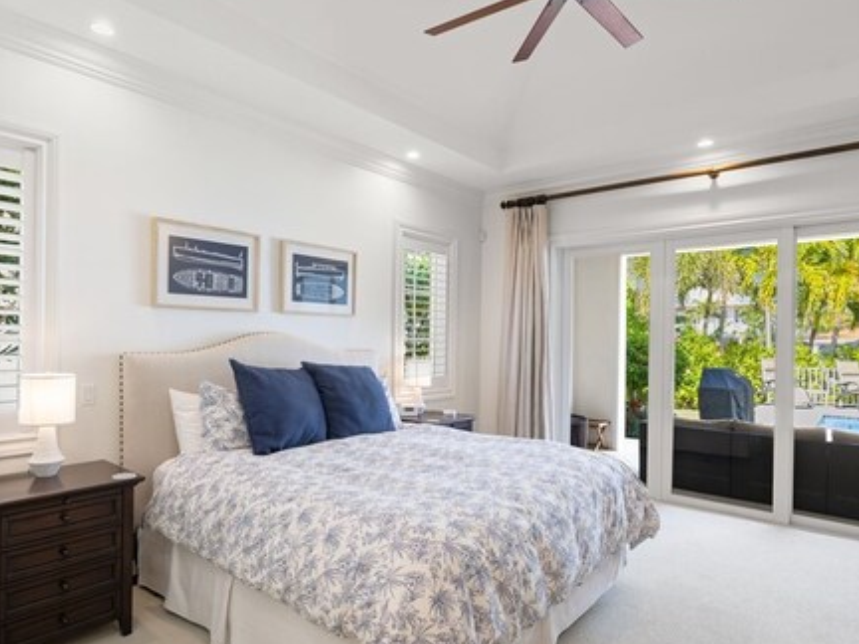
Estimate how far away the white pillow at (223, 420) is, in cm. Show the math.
Edges: (219, 385), (219, 451)
Real size ≈ 36.8 cm
Size in the image = 451 - 385 = 66 px
Focal length ≈ 590 px
Depth = focal length × real size / size in the image = 590 × 36.8 / 66 = 329.0 cm
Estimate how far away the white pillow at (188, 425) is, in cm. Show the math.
Edges: (184, 391), (190, 453)
Real size ≈ 34.6 cm
Size in the image = √((190 - 184)² + (453 - 391)²) = 62 px
Depth = focal length × real size / size in the image = 590 × 34.6 / 62 = 329.3 cm
